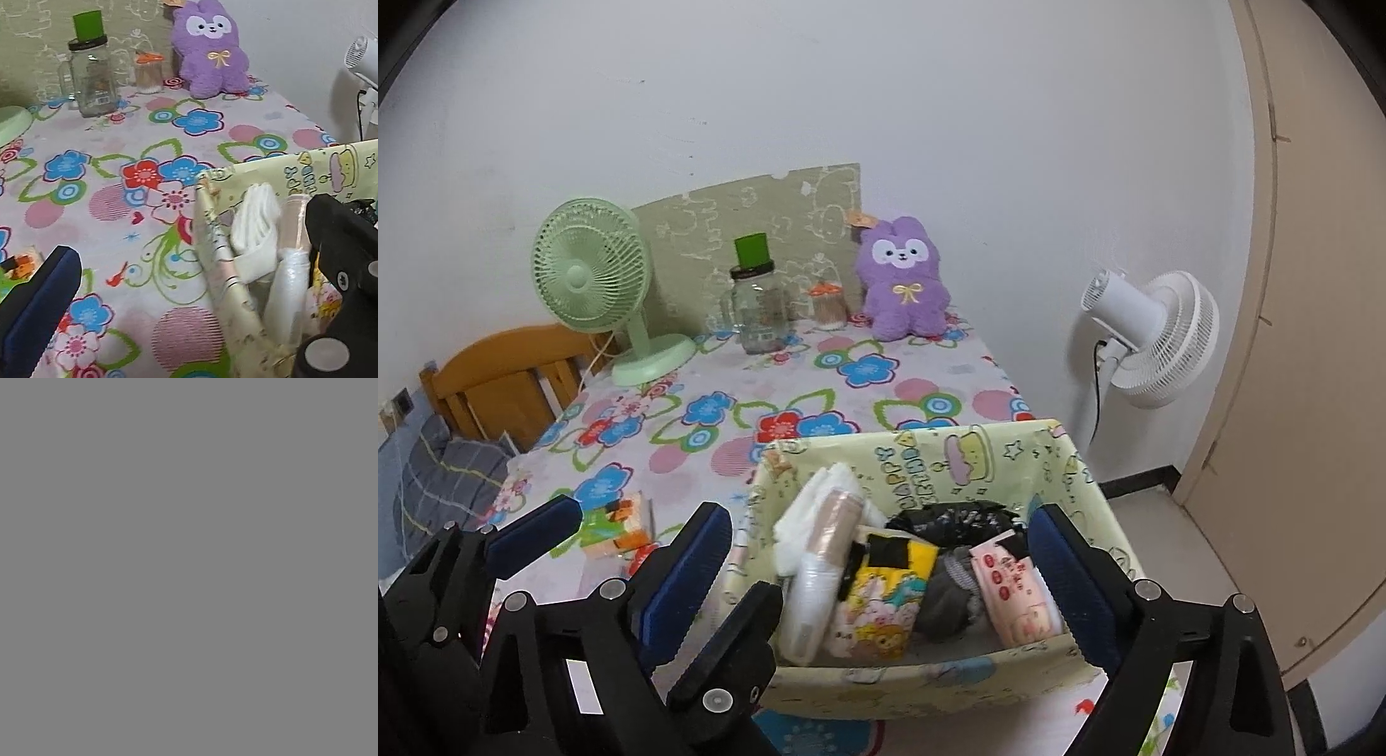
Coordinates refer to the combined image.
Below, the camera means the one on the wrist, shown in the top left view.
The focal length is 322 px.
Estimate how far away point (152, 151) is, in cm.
44.7
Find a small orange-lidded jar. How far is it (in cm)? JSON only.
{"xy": [149, 71], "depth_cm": 60.5}
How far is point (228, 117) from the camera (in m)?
0.527
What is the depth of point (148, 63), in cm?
58.9
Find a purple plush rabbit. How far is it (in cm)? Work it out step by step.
Location: (209, 53)
Endpoints: (180, 58), (239, 41)
Apparent size = √((239 - 180)² + (58 - 41)²) = 61 px
Actual size ≈ 11.9 cm
Depth = focal length × actual size / apparent size = 322 × 11.9 / 61 = 62.8 cm
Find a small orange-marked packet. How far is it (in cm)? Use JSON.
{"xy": [16, 268], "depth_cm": 24.1}
